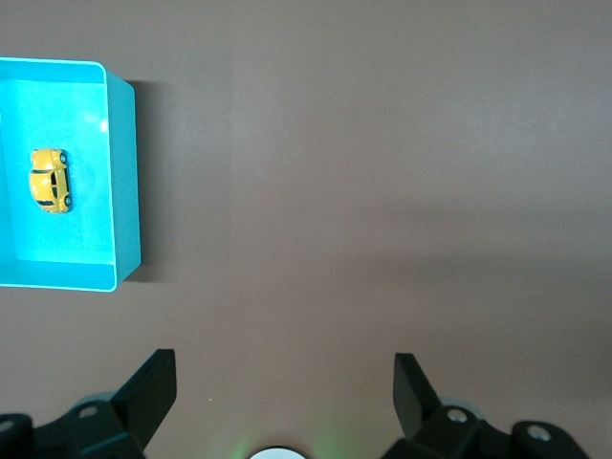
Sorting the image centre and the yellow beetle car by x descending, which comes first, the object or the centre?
The centre
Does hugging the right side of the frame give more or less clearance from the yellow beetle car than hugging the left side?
More
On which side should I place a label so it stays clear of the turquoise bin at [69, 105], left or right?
Right
